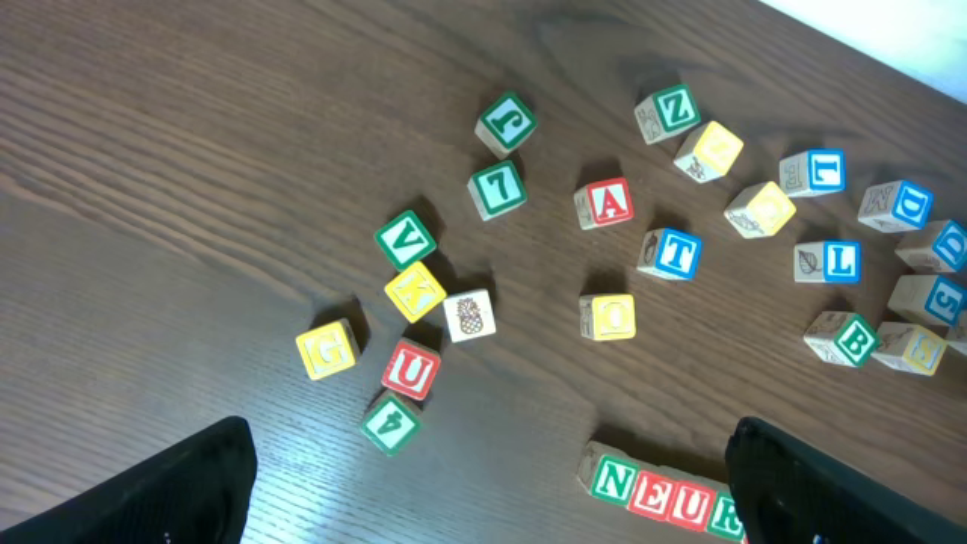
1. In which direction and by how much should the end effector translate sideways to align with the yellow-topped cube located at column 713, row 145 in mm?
Best guess: 162 mm right.
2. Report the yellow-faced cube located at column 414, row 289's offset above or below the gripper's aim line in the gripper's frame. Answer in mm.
Move the gripper 78 mm down.
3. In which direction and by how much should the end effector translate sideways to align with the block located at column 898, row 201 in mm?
Best guess: 311 mm right.
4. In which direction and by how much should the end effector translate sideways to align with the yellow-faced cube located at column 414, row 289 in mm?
Best guess: 47 mm left.
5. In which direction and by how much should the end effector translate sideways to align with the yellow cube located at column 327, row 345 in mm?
Best guess: 102 mm left.
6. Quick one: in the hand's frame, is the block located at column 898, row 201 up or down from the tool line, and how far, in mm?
Move the gripper 41 mm down.
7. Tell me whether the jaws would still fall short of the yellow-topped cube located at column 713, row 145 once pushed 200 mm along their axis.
yep
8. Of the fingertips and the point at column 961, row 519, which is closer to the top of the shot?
The fingertips are closer to the top edge than the point at column 961, row 519.
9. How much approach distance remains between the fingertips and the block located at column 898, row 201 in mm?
284 mm from the fingertips.
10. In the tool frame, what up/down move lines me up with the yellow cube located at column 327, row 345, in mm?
Go 107 mm down.
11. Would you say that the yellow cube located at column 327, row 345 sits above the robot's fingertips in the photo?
Yep.
